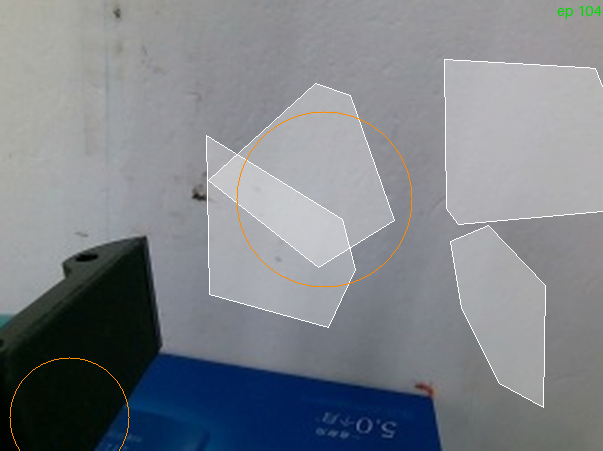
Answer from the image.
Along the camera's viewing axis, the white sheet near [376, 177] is 7.9 inches out.
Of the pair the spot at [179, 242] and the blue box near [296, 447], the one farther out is the spot at [179, 242].
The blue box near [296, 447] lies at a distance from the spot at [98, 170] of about 5.5 inches.
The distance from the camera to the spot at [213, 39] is 7.6 inches.
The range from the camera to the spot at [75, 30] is 7.9 inches.
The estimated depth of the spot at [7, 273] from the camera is 9.2 inches.
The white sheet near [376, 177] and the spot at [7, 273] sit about 6.8 inches from each other.
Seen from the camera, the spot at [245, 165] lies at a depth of 8.1 inches.
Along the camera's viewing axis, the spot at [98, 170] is 8.4 inches out.
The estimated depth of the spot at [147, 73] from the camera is 7.9 inches.
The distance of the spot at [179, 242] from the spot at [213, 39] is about 3.3 inches.
